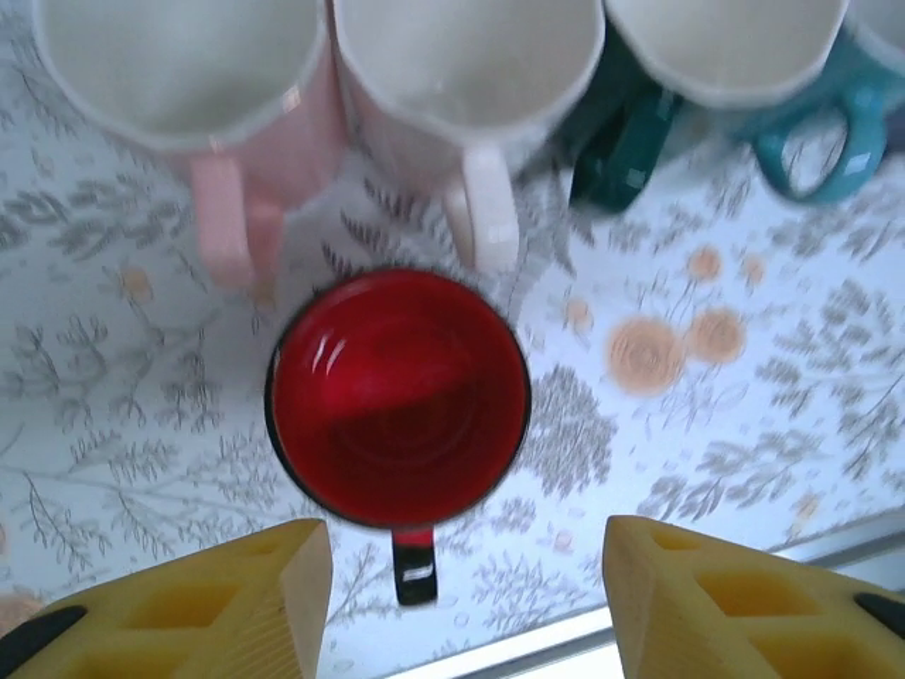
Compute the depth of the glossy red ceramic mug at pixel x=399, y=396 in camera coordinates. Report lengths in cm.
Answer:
Around 25.9 cm.
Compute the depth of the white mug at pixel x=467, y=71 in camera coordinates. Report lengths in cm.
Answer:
Around 25.7 cm.
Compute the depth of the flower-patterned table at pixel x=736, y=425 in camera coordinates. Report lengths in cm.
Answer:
Around 28.3 cm.
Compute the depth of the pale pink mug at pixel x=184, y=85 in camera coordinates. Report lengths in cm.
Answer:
Around 22.0 cm.
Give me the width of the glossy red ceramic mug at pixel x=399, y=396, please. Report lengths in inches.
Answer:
Around 3.4 in.
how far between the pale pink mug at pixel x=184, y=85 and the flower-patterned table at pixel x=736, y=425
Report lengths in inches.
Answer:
Around 11.8 in.
